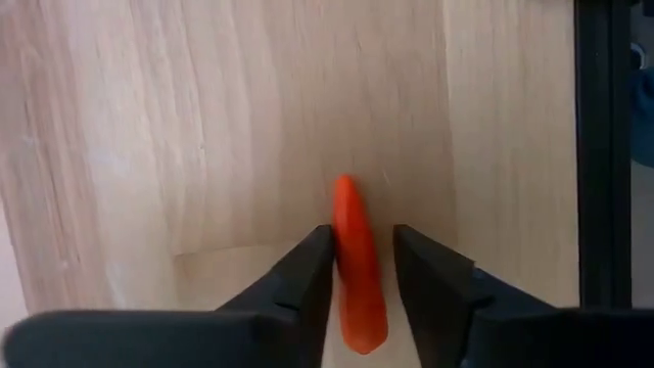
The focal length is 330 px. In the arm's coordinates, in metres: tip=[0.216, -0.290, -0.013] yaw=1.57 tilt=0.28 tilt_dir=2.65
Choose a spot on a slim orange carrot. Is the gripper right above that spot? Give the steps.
Slim orange carrot: at (357, 271)
Going straight down, the gripper lands at: (360, 245)
Error right in the picture ≈ -0.004 m
Error up in the picture ≈ -0.004 m
Picture right, in the arm's axes = (cos(yaw), sin(yaw)) = (cos(1.57), sin(1.57)) = (0.001, 1.000)
Picture up, in the arm's axes = (-sin(yaw), cos(yaw)) = (-1.000, 0.001)
Move = error right · picture right + error up · picture up = -0.004 · (0.001, 1.000) + (-0.004) · (-1.000, 0.001) = (0.004, -0.004) m
Target = tip + move = (0.216, -0.290) + (0.004, -0.004) = (0.220, -0.294) m
Length of the move = √(0.004² + (-0.004)²) = 0.006 m
Lined up (within 0.02 m)? 0.006 < 0.02, so yes
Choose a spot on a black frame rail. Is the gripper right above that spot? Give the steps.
Black frame rail: at (603, 153)
Going straight down, the gripper lands at: (360, 245)
Error right in the picture ≈ 0.078 m
Error up in the picture ≈ 0.029 m
Picture right, in the arm's axes = (cos(yaw), sin(yaw)) = (cos(1.57), sin(1.57)) = (0.001, 1.000)
Picture up, in the arm's axes = (-sin(yaw), cos(yaw)) = (-1.000, 0.001)
Move = error right · picture right + error up · picture up = 0.078 · (0.001, 1.000) + 0.029 · (-1.000, 0.001) = (-0.029, 0.078) m
Target = tip + move = (0.216, -0.290) + (-0.029, 0.078) = (0.187, -0.212) m
Length of the move = √((-0.029)² + 0.078²) = 0.083 m
Lined up (within 0.02 m)? 0.083 ≥ 0.02, so no
